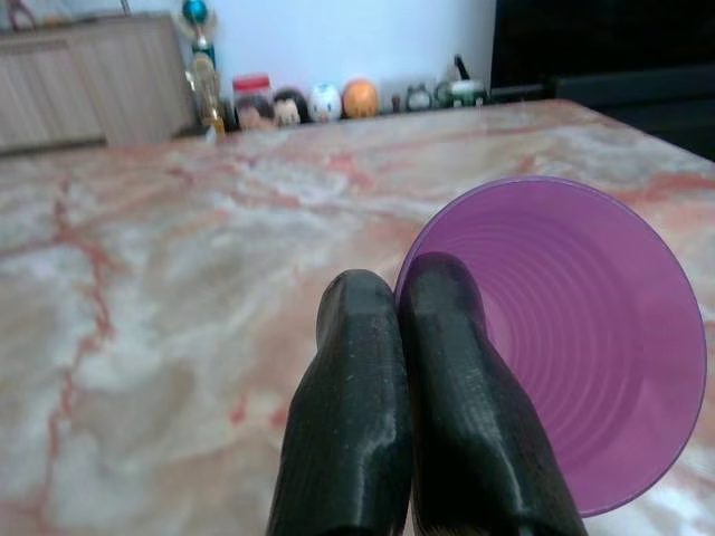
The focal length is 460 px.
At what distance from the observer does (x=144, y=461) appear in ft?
0.729

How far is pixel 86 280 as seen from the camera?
14.87 inches

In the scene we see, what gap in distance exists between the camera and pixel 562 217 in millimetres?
119

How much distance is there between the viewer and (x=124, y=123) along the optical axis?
0.872 metres

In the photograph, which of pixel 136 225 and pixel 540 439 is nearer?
pixel 540 439

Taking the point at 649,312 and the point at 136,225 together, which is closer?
the point at 649,312

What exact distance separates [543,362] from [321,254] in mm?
260

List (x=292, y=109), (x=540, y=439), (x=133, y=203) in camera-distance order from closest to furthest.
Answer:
(x=540, y=439), (x=133, y=203), (x=292, y=109)

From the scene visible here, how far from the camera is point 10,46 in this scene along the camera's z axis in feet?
2.435

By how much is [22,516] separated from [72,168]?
23.57 inches

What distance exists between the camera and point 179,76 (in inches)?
47.01

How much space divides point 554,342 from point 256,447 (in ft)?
0.510

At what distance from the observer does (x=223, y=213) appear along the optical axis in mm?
471

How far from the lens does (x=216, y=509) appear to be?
7.79 inches

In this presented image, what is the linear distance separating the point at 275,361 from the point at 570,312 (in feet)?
0.614

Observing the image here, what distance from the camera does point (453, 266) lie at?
0.096 m

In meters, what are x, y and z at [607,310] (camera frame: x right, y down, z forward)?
(0.067, 0.012, 0.124)

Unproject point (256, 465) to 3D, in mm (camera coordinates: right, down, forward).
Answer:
(-51, 95, 215)

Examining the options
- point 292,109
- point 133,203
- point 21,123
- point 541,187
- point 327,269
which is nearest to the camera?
point 541,187

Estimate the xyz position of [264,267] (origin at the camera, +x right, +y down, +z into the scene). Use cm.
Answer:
(-8.1, 0.1, 37.0)

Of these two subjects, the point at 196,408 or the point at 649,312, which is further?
the point at 196,408

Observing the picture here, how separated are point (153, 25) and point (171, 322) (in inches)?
41.19

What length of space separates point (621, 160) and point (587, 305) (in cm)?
45.8
